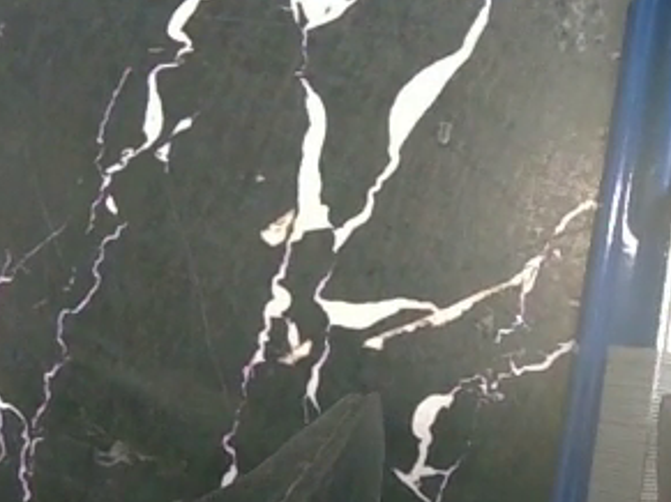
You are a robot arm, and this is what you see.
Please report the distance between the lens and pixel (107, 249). 200 millimetres.
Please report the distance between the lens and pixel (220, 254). 197 millimetres.
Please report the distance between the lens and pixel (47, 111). 205 millimetres.
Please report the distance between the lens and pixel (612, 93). 188 millimetres.
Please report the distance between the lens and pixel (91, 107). 204 millimetres.
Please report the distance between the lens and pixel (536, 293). 186 millimetres.
